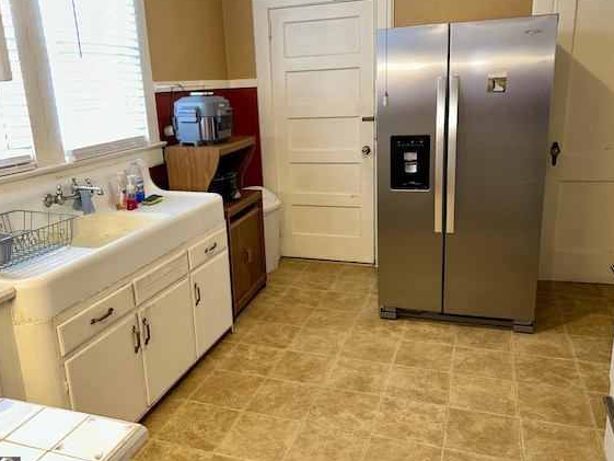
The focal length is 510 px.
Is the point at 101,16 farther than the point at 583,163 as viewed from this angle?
No

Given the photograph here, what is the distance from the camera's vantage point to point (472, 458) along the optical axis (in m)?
2.10

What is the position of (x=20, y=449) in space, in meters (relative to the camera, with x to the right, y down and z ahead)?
(-0.54, 0.41, 0.96)

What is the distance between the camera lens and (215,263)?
2827 mm

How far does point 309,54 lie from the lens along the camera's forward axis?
3928 mm

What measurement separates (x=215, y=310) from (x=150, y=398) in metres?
0.67

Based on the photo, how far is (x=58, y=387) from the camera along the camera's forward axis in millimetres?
1765

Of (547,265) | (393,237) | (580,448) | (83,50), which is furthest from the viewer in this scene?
(547,265)

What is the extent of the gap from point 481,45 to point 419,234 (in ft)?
3.57

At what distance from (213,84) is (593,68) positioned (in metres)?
2.64

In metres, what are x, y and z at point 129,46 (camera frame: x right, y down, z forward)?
(-1.00, -1.04, 2.87)

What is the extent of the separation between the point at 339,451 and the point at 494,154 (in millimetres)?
1737

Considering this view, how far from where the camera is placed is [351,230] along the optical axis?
13.8ft

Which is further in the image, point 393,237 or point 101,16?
point 393,237

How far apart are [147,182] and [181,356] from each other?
3.41ft

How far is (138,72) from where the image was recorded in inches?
116

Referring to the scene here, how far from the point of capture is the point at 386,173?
9.88ft

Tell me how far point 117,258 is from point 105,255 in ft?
0.26

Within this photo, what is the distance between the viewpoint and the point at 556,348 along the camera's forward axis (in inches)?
114

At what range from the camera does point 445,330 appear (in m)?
3.16

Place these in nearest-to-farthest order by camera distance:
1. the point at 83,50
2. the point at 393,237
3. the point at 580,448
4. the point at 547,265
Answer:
the point at 580,448, the point at 83,50, the point at 393,237, the point at 547,265

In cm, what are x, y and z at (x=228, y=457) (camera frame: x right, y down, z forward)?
(-32, 93, 213)
